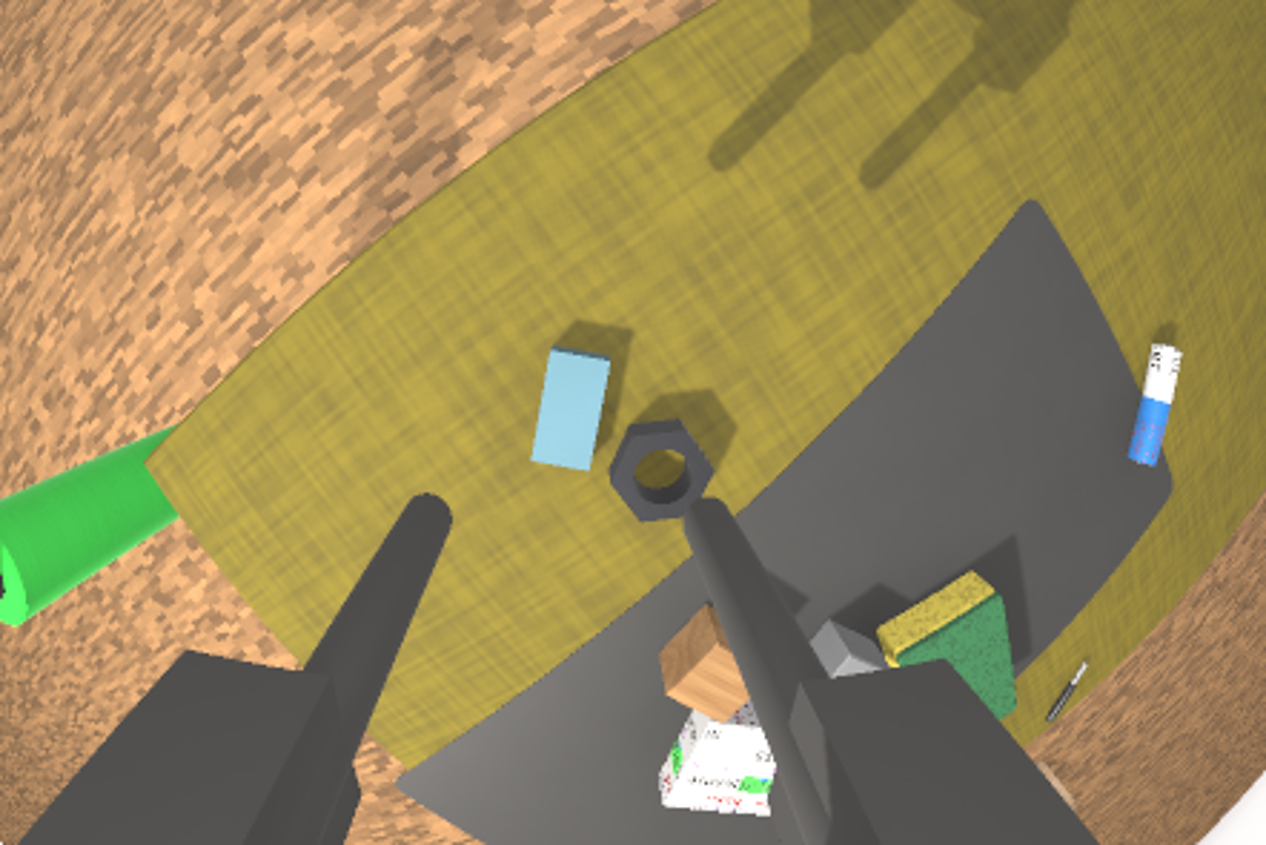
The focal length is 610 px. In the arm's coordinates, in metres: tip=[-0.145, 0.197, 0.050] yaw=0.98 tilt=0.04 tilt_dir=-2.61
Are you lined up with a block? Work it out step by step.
Block: at (571, 408)
Going straight down, the gripper lands at: (578, 406)
Offset right in the image ≈ -0.003 m
Offset up in the image ≈ -0.001 m
Image right, in the arm's axes = (cos(yaw), sin(yaw)) = (cos(0.98), sin(0.98)) = (0.557, 0.830)
Image up, in the arm's axes = (-sin(yaw), cos(yaw)) = (-0.830, 0.557)
Move = offset right × image right + offset up × image up = -0.003 × (0.557, 0.830) + (-0.001) × (-0.830, 0.557) = (-0.001, -0.003) m
Goal = tip + move = (-0.145, 0.197) + (-0.001, -0.003) = (-0.146, 0.194) m
Length of the move = √((-0.001)² + (-0.003)²) = 0.003 m
Lined up (within 0.02 m)? 0.003 < 0.02, so yes
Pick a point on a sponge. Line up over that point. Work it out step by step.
Sponge: at (960, 637)
Going straight down, the gripper lands at: (578, 406)
Offset right in the image ≈ 0.198 m
Offset up in the image ≈ -0.117 m
Image right, in the arm's axes = (cos(yaw), sin(yaw)) = (cos(0.98), sin(0.98)) = (0.557, 0.830)
Image up, in the arm's axes = (-sin(yaw), cos(yaw)) = (-0.830, 0.557)
Move = offset right × image right + offset up × image up = 0.198 × (0.557, 0.830) + (-0.117) × (-0.830, 0.557) = (0.207, 0.099) m
Goal = tip + move = (-0.145, 0.197) + (0.207, 0.099) = (0.062, 0.296) m
Length of the move = √(0.207² + 0.099²) = 0.229 m
Lined up to begin with (within 0.02 m)? 0.229 ≥ 0.02, so no
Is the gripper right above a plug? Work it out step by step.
Plug: at (1064, 694)
Going straight down, the gripper lands at: (578, 406)
Offset right in the image ≈ 0.344 m
Offset up in the image ≈ -0.211 m
Image right, in the arm's axes = (cos(yaw), sin(yaw)) = (cos(0.98), sin(0.98)) = (0.557, 0.830)
Image up, in the arm's axes = (-sin(yaw), cos(yaw)) = (-0.830, 0.557)
Move = offset right × image right + offset up × image up = 0.344 × (0.557, 0.830) + (-0.211) × (-0.830, 0.557) = (0.367, 0.168) m
Goal = tip + move = (-0.145, 0.197) + (0.367, 0.168) = (0.222, 0.365) m
Length of the move = √(0.367² + 0.168²) = 0.404 m
Lined up (within 0.02 m)? 0.404 ≥ 0.02, so no
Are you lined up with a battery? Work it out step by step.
Battery: at (1155, 405)
Going straight down, the gripper lands at: (578, 406)
Offset right in the image ≈ 0.337 m
Offset up in the image ≈ 0.000 m
Image right, in the arm's axes = (cos(yaw), sin(yaw)) = (cos(0.98), sin(0.98)) = (0.557, 0.830)
Image up, in the arm's axes = (-sin(yaw), cos(yaw)) = (-0.830, 0.557)
Move = offset right × image right + offset up × image up = 0.337 × (0.557, 0.830) + 0.000 × (-0.830, 0.557) = (0.188, 0.280) m
Goal = tip + move = (-0.145, 0.197) + (0.188, 0.280) = (0.043, 0.477) m
Length of the move = √(0.188² + 0.280²) = 0.337 m
Lined up (within 0.02 m)? 0.337 ≥ 0.02, so no
